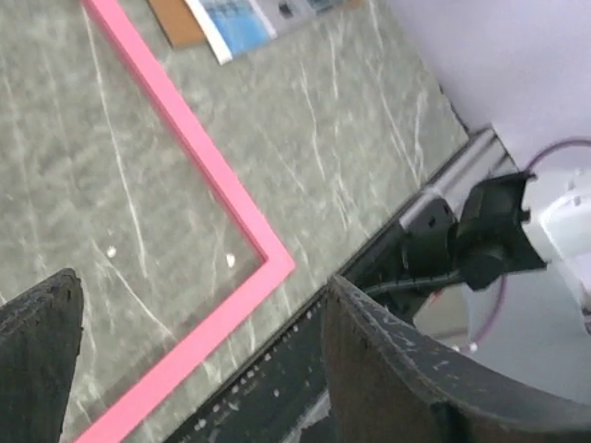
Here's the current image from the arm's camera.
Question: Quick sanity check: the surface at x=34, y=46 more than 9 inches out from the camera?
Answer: Yep

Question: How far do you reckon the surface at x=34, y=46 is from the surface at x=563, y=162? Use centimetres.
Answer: Approx. 66.8 centimetres

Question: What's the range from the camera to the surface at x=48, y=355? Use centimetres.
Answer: Approx. 11.4 centimetres

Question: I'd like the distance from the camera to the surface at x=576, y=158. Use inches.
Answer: Approx. 30.9 inches

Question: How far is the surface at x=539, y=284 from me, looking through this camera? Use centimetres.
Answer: Approx. 78.3 centimetres

